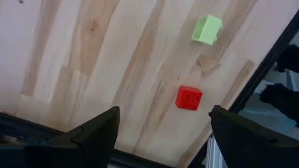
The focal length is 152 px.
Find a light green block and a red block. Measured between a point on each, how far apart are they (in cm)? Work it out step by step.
Light green block: pixel (206, 29), depth ≈ 18.5 cm
Red block: pixel (189, 97), depth ≈ 22.4 cm
Difference across the image ≈ 8.8 cm
Depth difference = 22.4 − 18.5 = 3.9 cm
Straight-line distance = √(difference across the image² + depth difference²) = √(8.8² + 3.9²) = 9.6 cm
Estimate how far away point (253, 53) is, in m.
0.230
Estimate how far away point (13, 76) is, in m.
0.218
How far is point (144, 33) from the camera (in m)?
0.210
